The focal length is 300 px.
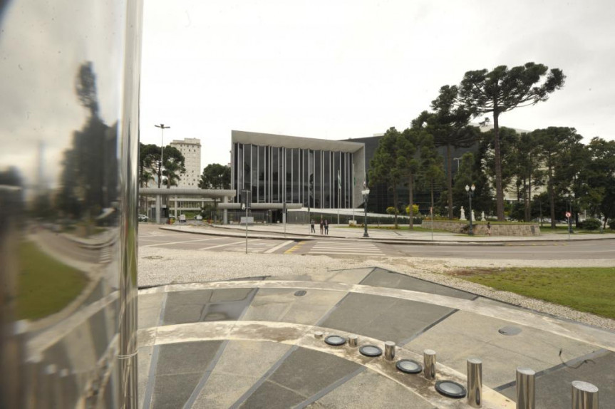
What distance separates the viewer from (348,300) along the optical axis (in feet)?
20.1

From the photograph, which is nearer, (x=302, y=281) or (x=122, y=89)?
(x=122, y=89)

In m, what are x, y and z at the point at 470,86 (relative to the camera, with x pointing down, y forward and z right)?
(-14.43, 36.62, 19.96)

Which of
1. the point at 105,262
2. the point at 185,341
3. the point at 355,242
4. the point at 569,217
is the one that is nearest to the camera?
the point at 105,262

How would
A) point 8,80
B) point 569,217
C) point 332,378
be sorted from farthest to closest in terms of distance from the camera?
point 569,217, point 332,378, point 8,80

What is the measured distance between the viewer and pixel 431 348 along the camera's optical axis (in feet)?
13.6

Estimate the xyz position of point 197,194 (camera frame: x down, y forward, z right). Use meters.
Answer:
(-1.63, 50.88, -18.77)

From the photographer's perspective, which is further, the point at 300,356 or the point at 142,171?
the point at 142,171

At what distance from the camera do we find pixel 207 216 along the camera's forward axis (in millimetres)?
66062

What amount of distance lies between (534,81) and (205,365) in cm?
4312

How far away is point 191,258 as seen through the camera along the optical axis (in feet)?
42.5

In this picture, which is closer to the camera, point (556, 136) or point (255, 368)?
point (255, 368)

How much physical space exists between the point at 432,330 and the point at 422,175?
36554 millimetres

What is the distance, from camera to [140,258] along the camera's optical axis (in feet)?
40.7

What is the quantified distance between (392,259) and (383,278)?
618cm

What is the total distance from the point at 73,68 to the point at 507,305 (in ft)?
23.6

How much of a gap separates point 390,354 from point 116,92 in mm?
3912

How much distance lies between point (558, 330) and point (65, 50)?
6.41 metres

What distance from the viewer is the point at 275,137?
6969 cm

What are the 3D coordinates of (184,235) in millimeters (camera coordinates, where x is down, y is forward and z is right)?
(2834, 27375, -11205)

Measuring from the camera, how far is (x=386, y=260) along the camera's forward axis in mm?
13039

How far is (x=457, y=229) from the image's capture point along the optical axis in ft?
118

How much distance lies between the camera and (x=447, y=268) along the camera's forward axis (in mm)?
11141
